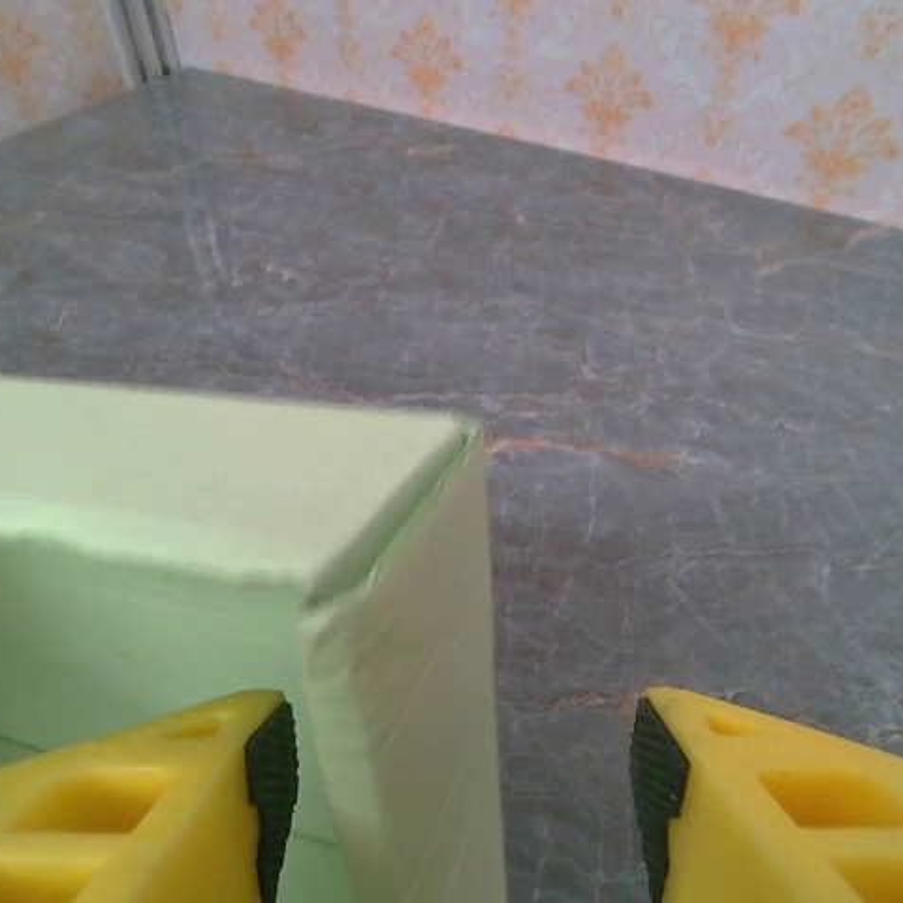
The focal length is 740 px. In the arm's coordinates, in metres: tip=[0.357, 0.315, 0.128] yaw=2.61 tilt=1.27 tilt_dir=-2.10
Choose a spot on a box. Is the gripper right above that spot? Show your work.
Box: pixel (247, 574)
Spot straight below the gripper: (464, 726)
Offset right in the picture: about -0.020 m
Offset up in the picture: about -0.001 m
Picture right, in the arm's axes = (cos(yaw), sin(yaw)) = (cos(2.61), sin(2.61)) = (-0.862, 0.507)
Picture up, in the arm's axes = (-sin(yaw), cos(yaw)) = (-0.507, -0.862)
Move = offset right * picture right + offset up * picture up = -0.020 * (-0.862, 0.507) + (-0.001) * (-0.507, -0.862) = (0.018, -0.009) m
Target = tip + move = (0.357, 0.315) + (0.018, -0.009) = (0.375, 0.306) m
Length of the move = sqrt(0.018^2 + (-0.009)^2) = 0.02012 m
Lined up (within 0.02 m)? 0.02012 >= 0.02, so no
